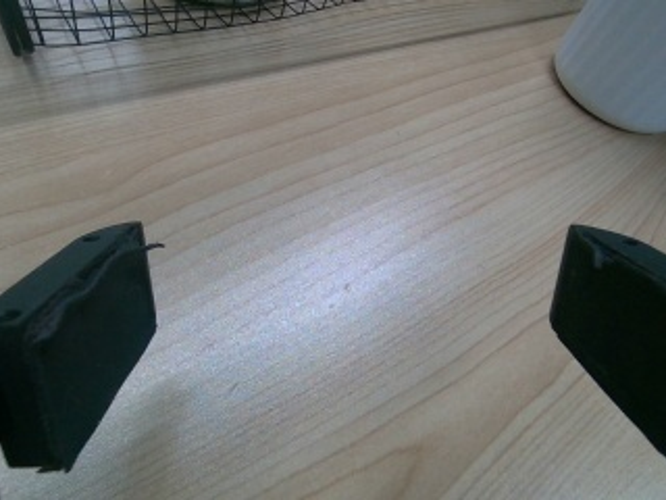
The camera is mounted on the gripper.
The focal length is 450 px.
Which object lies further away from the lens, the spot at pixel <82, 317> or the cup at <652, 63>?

the cup at <652, 63>

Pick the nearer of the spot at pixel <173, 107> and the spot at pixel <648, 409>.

the spot at pixel <648, 409>

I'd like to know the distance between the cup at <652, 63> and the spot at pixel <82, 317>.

10.4 in

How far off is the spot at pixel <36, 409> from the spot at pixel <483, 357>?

5.2 in

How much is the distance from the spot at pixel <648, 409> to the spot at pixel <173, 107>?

7.0 in

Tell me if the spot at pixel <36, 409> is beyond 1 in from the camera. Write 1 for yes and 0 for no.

1

